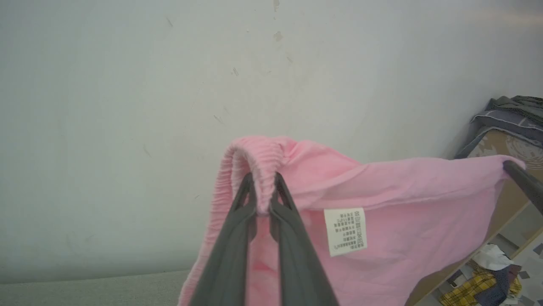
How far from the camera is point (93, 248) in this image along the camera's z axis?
17.91 inches

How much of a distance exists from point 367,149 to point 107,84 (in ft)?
2.17

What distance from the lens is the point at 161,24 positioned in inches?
12.33

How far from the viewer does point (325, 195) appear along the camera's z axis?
0.16m

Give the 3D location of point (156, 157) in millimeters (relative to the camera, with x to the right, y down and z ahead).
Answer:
(-228, -8, 413)

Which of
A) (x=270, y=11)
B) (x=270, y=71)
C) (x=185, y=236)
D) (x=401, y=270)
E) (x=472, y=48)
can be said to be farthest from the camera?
(x=472, y=48)

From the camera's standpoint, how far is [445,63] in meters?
0.61

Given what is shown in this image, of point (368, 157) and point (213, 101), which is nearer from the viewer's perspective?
point (213, 101)

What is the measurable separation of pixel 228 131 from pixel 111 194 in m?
0.27

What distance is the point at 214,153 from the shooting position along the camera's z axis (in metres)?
0.46

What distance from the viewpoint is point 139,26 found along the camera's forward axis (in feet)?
0.99

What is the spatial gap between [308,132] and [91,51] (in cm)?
44.3

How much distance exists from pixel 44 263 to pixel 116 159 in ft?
1.02

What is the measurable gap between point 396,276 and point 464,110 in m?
0.90

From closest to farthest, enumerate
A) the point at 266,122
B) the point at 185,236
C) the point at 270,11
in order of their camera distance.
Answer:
the point at 270,11, the point at 266,122, the point at 185,236

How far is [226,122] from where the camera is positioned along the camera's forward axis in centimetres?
43.6

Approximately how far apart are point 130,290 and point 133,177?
21.3 cm

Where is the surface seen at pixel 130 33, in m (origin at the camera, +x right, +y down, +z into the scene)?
(-0.212, -0.192, 0.303)

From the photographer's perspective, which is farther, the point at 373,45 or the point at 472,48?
the point at 472,48

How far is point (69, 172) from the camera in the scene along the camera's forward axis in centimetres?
36.2

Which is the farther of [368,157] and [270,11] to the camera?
[368,157]

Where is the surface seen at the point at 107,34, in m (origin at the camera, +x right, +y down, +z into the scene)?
(-0.240, -0.186, 0.293)

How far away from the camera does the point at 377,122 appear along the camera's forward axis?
0.62 metres
